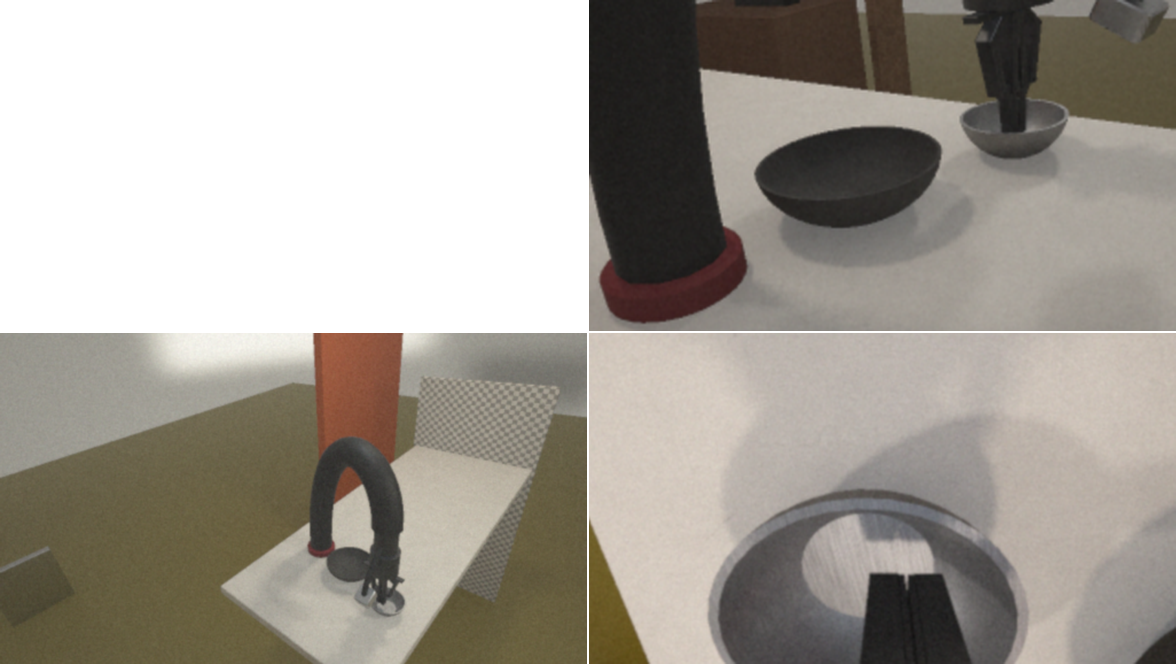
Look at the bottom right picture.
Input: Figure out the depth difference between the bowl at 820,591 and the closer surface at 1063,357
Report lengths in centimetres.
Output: 3.7
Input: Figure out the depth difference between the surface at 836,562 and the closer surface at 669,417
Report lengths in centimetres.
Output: 2.5
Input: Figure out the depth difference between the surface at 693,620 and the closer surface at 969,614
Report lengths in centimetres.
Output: 2.1
